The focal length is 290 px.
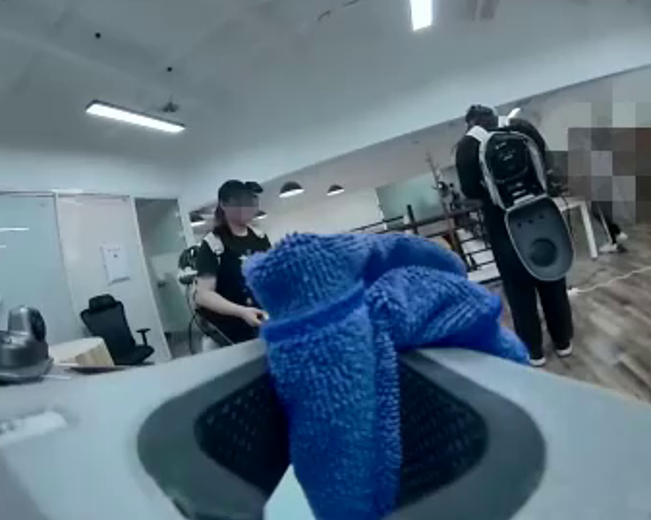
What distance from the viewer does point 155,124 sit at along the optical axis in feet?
8.864

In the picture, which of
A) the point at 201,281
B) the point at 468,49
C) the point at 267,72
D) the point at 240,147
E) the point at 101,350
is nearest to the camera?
the point at 201,281

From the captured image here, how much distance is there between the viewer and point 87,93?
2.627m

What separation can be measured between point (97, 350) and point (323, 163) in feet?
10.586

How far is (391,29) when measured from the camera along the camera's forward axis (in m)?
2.834

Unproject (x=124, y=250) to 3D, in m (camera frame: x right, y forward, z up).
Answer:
(-2.557, 3.396, 0.019)

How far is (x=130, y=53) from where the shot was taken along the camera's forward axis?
2369mm

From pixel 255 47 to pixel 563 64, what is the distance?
397.0 cm

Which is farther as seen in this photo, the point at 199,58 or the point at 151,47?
the point at 199,58

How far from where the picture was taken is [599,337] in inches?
58.26

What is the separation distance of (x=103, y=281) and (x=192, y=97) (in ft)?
8.634

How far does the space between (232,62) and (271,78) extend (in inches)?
27.65

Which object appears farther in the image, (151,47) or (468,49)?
(468,49)

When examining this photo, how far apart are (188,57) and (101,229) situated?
232.5cm

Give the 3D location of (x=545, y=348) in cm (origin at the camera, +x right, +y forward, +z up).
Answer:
(144.8, 168.8, -67.2)

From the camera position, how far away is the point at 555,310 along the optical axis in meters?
1.510

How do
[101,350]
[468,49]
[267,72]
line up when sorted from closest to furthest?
[101,350]
[468,49]
[267,72]

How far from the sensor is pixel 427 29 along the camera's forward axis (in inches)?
112.18

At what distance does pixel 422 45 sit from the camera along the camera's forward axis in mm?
2932

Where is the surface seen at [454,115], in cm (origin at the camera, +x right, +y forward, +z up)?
(160.9, 306.0, 174.0)

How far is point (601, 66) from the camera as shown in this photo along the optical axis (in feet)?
7.366

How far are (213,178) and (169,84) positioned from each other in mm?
1554

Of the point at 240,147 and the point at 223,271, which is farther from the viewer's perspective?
the point at 240,147
